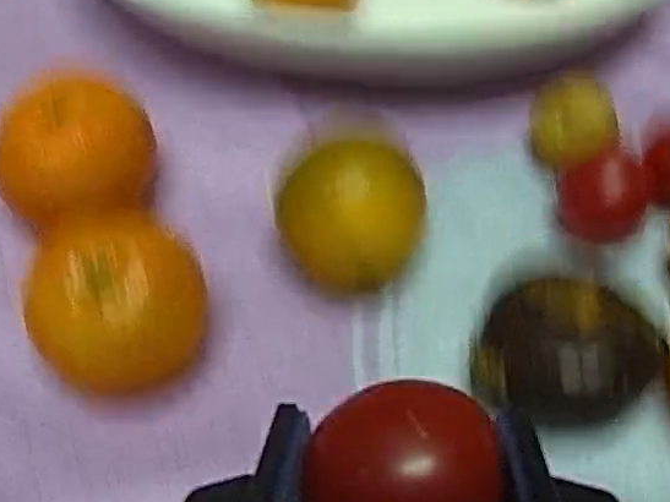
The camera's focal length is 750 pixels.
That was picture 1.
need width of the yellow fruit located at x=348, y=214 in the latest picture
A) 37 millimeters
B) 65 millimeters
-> A)
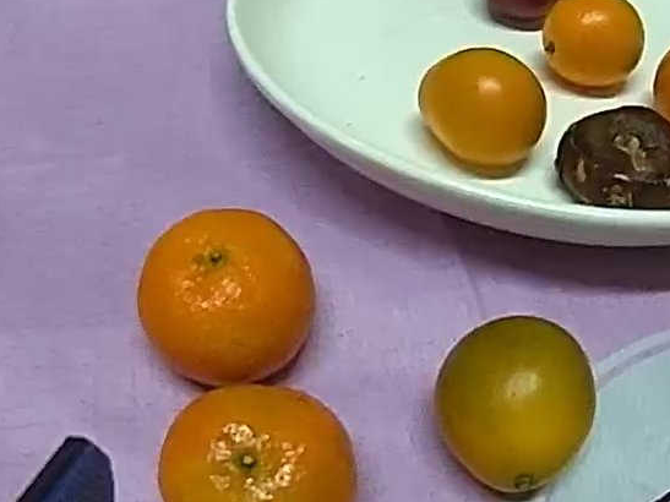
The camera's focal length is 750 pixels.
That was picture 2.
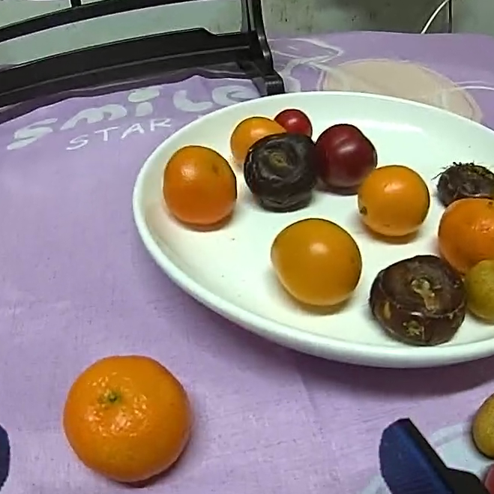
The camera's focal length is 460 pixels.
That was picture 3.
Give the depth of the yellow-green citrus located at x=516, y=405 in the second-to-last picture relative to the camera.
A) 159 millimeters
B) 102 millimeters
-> A)
